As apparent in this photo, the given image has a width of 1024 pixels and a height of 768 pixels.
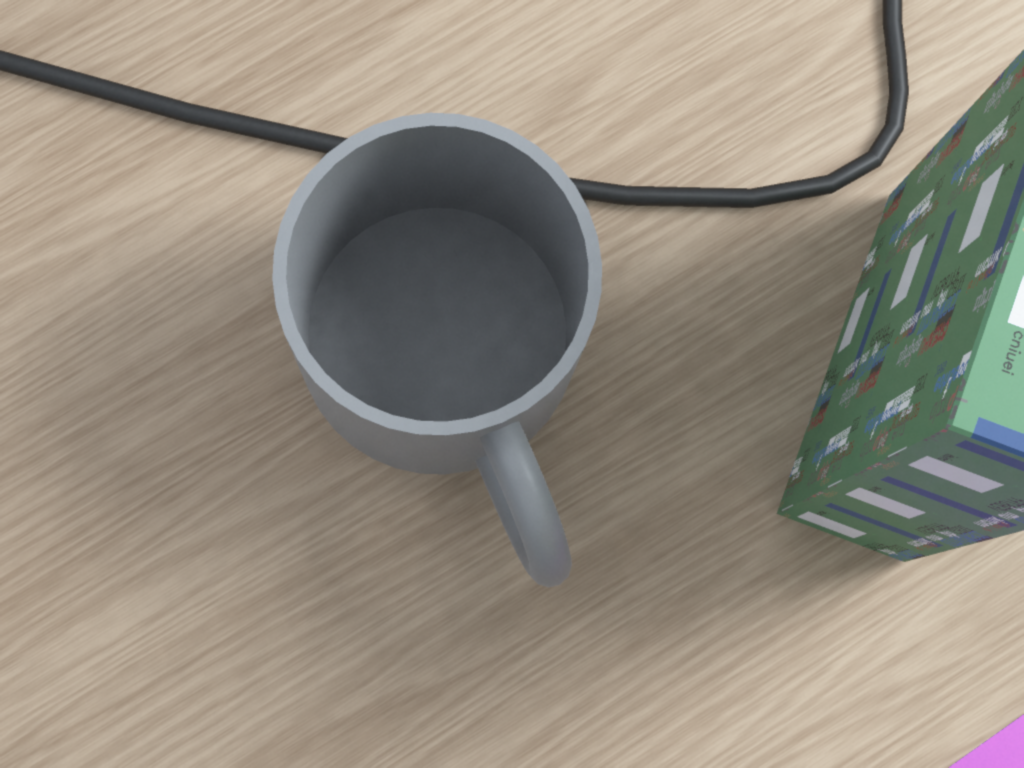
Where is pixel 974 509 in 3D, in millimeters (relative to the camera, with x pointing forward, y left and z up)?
(397, -95, -26)

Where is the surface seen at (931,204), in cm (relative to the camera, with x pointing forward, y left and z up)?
(44.1, -9.6, 4.1)

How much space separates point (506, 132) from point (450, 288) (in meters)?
0.079

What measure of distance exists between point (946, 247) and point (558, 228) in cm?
10.0

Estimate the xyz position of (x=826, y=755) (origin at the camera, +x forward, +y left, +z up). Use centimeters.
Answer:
(49.5, -8.0, -9.5)

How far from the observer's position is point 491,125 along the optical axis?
0.434 metres

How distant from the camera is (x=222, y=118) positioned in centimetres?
50.9

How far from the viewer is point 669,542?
501 mm

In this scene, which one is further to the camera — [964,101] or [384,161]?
[964,101]

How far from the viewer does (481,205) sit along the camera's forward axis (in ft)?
1.635

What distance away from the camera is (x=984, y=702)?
1.635 ft

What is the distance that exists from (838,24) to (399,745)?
225mm

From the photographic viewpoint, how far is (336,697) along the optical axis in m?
0.492

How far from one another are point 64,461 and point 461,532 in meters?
0.104

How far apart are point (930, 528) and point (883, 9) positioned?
15.9 cm

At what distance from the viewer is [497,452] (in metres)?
0.433

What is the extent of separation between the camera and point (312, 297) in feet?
1.639

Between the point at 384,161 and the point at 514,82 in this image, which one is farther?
the point at 514,82

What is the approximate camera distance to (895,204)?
1.636ft

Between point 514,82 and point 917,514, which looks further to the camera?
point 514,82

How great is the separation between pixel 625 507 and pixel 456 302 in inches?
2.72
